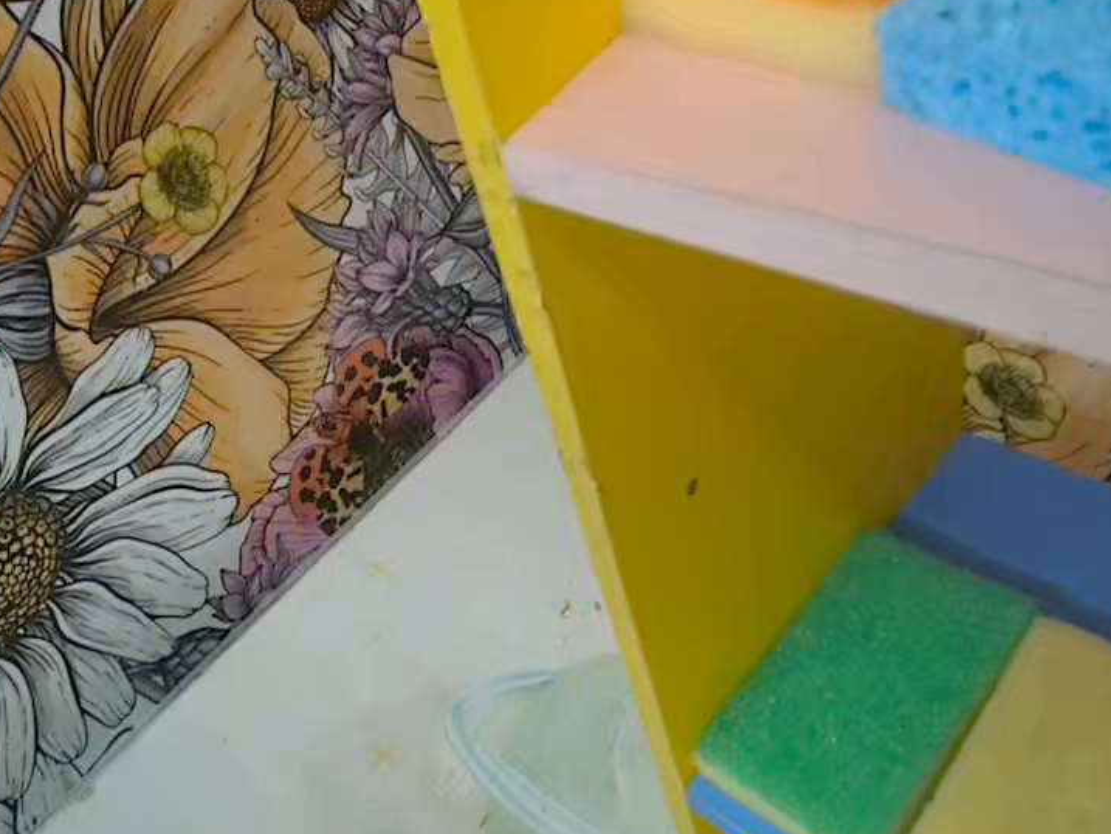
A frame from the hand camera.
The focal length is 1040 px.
If someone blew on the green sponge from the side facing away from the middle of the photo, which way would it drift in the image, right or left? Left.
Want the green sponge farther from the image centre? Push it from which side, right or left? Left.
